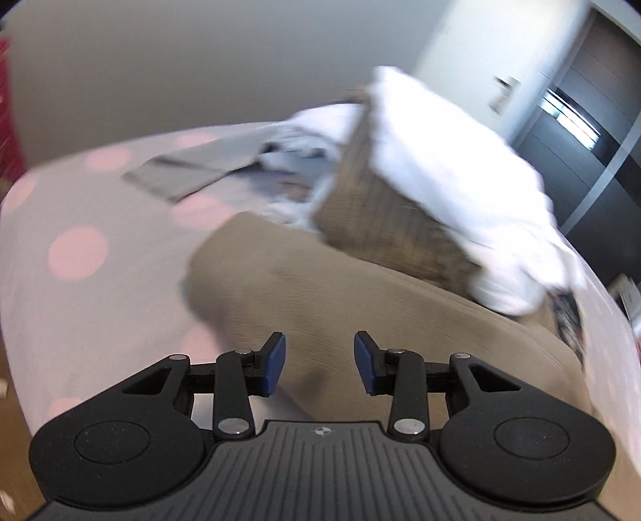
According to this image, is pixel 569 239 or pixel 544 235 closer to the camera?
pixel 544 235

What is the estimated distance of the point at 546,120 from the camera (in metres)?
1.572

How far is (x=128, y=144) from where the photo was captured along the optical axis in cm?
34.6

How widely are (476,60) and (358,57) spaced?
101.5cm

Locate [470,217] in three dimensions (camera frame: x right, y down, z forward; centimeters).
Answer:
(11.9, -4.0, 21.5)

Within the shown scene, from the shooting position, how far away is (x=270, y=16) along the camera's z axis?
956 mm

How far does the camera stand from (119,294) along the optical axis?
0.211 metres

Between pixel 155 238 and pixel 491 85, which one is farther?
pixel 491 85

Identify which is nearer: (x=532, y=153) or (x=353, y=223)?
(x=353, y=223)

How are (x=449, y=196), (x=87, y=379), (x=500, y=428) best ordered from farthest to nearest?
(x=449, y=196)
(x=87, y=379)
(x=500, y=428)

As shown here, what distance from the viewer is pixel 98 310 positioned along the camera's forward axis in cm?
19.3

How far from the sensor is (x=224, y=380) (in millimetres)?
79

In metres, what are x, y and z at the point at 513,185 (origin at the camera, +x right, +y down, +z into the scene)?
(0.175, -0.075, 0.226)

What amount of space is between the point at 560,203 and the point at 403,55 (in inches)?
63.98

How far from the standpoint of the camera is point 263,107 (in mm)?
1411

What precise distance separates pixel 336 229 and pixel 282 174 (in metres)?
0.196

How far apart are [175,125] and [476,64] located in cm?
213.3

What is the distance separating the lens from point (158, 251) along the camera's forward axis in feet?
0.836

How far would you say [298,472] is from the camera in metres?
0.047

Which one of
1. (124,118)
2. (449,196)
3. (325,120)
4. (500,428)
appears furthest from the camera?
(124,118)

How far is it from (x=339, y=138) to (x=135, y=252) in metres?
0.235

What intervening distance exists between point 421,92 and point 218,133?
1.081 feet

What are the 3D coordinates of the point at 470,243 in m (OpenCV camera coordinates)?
(0.118, -0.020, 0.218)
